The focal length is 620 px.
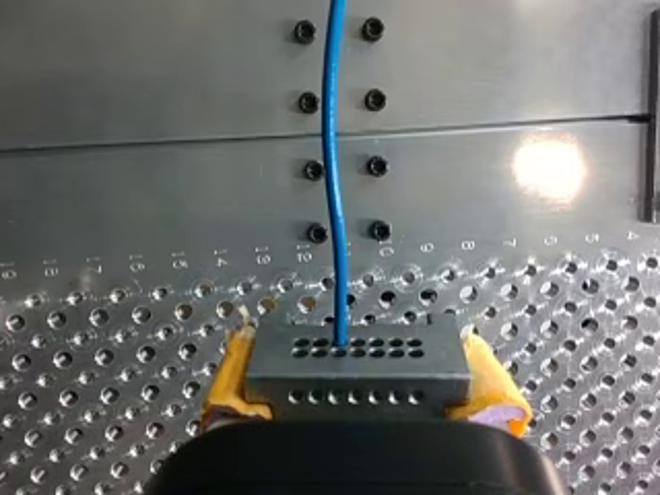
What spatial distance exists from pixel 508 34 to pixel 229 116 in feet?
0.44

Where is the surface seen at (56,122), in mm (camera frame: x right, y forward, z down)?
(-124, 289, -57)

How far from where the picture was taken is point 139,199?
29.5 cm

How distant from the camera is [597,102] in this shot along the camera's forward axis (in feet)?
0.95

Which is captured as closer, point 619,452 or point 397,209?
point 397,209

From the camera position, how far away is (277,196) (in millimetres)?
296

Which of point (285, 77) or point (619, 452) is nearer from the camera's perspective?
point (285, 77)

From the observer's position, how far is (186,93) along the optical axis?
0.943 ft

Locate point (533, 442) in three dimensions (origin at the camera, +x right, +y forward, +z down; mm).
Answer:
(105, 317, 101)

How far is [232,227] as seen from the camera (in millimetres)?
298

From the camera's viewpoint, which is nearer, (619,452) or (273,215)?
(273,215)

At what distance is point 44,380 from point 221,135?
15.0cm

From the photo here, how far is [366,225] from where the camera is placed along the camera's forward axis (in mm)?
298

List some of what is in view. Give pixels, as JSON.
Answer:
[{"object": "thin blue cable", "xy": [333, 155]}]

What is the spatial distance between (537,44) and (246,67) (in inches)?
5.25

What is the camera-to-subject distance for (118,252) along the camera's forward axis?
299mm

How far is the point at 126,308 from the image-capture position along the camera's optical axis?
30.4 cm

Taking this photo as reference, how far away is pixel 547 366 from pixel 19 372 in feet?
0.86
